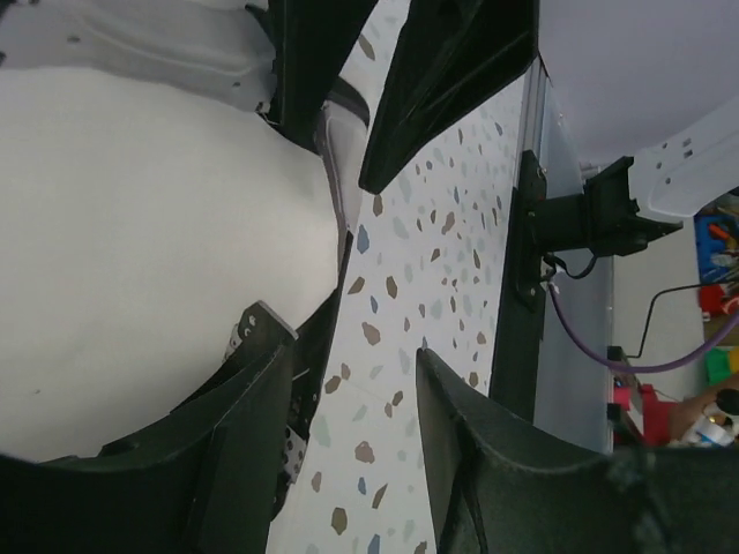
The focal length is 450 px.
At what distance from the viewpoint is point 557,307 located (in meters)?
0.561

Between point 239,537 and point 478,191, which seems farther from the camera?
point 478,191

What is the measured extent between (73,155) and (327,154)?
11.0cm

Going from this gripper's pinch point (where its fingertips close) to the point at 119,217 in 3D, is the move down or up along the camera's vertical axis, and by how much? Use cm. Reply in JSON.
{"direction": "up", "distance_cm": 4.6}

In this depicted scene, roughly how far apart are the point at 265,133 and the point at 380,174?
0.189 ft

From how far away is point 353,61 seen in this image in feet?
0.964

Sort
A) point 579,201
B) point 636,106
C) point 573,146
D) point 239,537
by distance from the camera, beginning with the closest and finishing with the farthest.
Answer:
point 239,537 < point 579,201 < point 636,106 < point 573,146

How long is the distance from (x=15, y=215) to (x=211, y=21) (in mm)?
106

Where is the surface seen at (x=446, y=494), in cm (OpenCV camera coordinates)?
(1.4, 4.3, 9.0)

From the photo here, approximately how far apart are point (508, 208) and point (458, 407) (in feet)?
1.478

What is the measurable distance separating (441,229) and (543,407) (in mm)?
291

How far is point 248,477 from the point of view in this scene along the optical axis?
97 mm

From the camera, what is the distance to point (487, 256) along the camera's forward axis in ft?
1.477

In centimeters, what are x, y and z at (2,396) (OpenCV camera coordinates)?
(-10.7, 3.3, 12.7)

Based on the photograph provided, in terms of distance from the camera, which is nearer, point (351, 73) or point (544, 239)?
point (351, 73)

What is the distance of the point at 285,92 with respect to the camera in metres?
0.180

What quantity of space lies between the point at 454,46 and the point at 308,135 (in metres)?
0.087

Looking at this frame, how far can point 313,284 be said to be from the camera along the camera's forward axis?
20.1 cm

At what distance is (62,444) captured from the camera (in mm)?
135

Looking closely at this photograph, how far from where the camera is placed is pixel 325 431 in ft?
0.806

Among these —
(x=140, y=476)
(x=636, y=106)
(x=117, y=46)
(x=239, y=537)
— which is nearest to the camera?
(x=140, y=476)

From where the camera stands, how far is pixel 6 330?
131 mm

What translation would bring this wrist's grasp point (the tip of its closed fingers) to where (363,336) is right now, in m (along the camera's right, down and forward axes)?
(0.000, 0.010, 0.131)

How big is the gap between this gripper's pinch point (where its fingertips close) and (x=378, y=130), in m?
0.082

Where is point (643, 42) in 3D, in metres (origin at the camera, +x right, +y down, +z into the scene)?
(0.362, -0.324, 0.604)

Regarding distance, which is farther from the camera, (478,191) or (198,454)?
(478,191)

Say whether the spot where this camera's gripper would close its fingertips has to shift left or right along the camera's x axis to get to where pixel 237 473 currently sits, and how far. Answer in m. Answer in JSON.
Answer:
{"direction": "left", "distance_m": 0.019}
